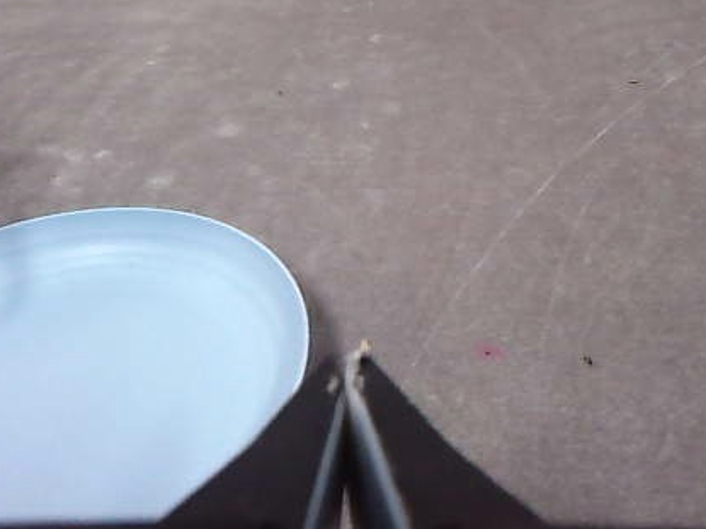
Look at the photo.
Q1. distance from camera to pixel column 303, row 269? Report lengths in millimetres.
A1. 351 mm

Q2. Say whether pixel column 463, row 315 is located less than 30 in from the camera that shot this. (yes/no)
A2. yes

